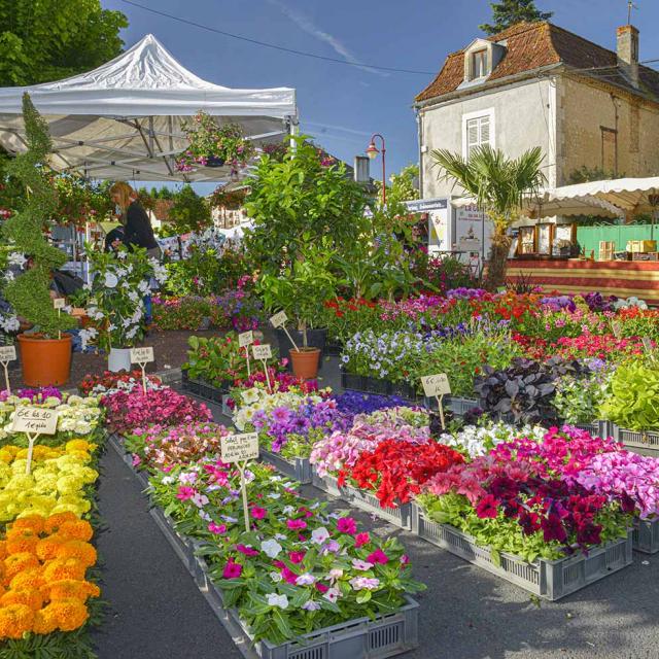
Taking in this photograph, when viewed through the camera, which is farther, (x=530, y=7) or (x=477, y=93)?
(x=530, y=7)

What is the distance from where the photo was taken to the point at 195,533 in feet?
10.1

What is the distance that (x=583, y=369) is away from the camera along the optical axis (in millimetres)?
5535

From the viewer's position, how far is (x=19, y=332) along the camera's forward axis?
328 inches

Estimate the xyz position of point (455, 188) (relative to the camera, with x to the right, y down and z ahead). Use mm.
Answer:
(4216, -4697, 21469)

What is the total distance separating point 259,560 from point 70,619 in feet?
2.80

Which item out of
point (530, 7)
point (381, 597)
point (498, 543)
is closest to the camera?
point (381, 597)

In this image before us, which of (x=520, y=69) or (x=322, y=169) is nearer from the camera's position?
(x=322, y=169)

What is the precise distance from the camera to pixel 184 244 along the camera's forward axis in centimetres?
1371

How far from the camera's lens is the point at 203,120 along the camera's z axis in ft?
26.2

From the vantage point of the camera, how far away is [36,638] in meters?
2.05

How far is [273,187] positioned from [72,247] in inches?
330

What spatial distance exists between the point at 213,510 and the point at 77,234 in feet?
43.6

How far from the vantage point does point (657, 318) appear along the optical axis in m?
7.66

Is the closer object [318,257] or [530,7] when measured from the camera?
[318,257]

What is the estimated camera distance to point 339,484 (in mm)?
3850

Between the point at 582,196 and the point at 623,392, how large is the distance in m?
11.0

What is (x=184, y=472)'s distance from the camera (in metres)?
3.54

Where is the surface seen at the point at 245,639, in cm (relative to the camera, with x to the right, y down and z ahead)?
(-33, 121, 251)

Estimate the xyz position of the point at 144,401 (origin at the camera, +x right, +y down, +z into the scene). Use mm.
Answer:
(-1416, 548, 4922)

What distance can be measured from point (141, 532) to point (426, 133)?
20.9 m

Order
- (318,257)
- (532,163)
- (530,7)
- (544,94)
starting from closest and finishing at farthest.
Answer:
(318,257) → (532,163) → (544,94) → (530,7)

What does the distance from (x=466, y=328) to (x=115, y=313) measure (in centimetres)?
376
